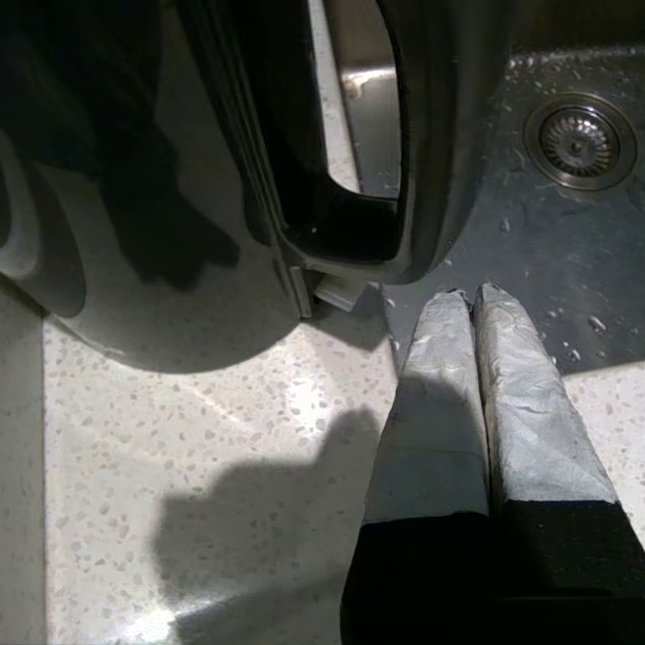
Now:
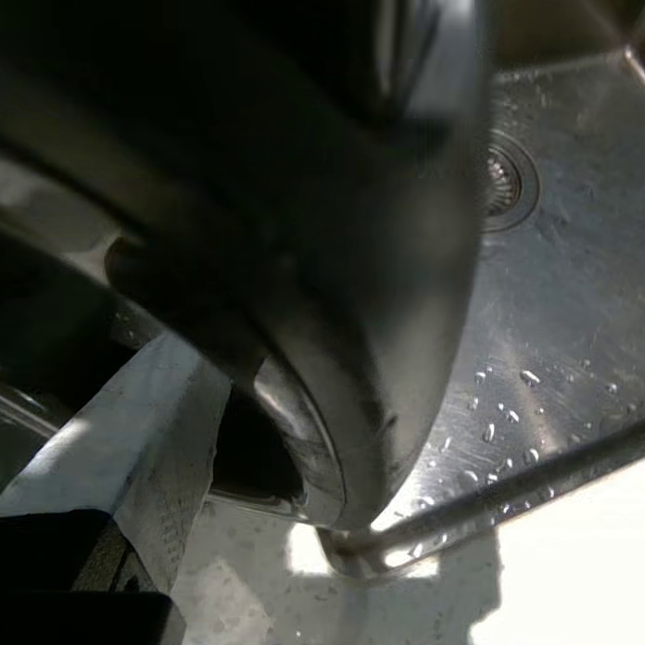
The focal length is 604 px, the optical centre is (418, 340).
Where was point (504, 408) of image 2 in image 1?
[568, 346]
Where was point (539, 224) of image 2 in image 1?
[630, 190]
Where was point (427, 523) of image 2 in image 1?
hidden
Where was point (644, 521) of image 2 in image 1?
out of view
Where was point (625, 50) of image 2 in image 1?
out of view
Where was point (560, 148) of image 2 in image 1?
out of view
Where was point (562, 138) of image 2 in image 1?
out of view
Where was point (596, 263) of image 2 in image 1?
out of view
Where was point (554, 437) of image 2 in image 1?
hidden
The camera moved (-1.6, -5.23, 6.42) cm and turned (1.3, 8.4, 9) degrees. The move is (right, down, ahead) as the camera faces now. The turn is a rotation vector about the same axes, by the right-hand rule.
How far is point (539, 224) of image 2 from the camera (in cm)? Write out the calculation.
Same point in image 1: (630, 190)
Lens distortion: small
Without the rotation = (630, 190) rotated by (-1.3, -8.4, -9) degrees = (511, 186)
Parallax in y = 186 - 224 = -38 px
Pixels from centre = 186 - 340 = -154 px
Depth = (focal length * move down - pixels from centre * move ahead) / parallax = (604 * (-5.23) - (-154) * 6.42) / (-38) = (-3158.92 - (-988.68)) / (-38) = -2170.24 / (-38) = 57.1 cm
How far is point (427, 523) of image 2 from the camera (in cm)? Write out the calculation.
Same point in image 1: hidden, so can't triangulate
Depth ~ 45.8 cm
